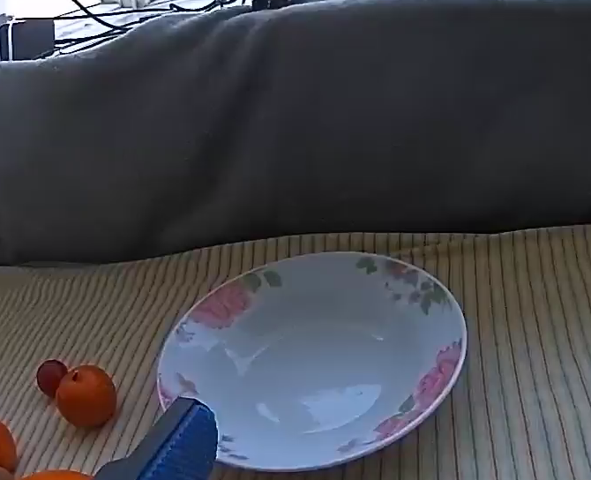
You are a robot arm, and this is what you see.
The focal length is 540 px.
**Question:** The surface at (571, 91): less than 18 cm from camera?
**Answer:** no

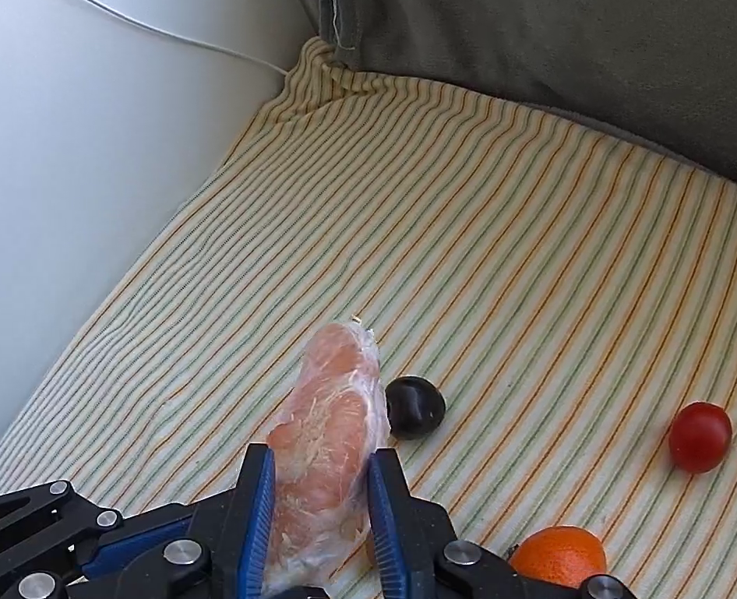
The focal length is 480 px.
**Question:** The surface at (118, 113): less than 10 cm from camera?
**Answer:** no

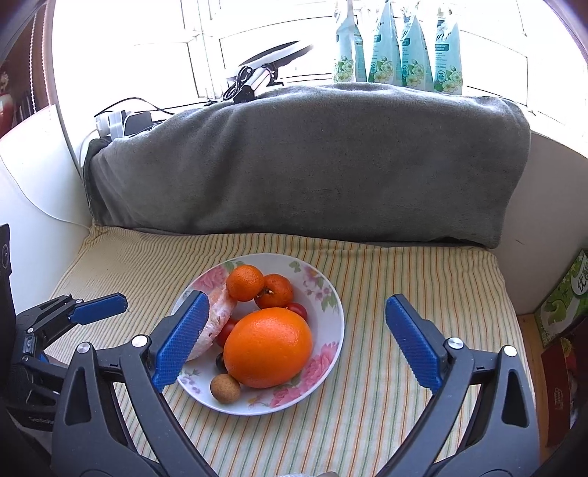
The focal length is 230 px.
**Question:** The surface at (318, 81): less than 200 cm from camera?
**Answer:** yes

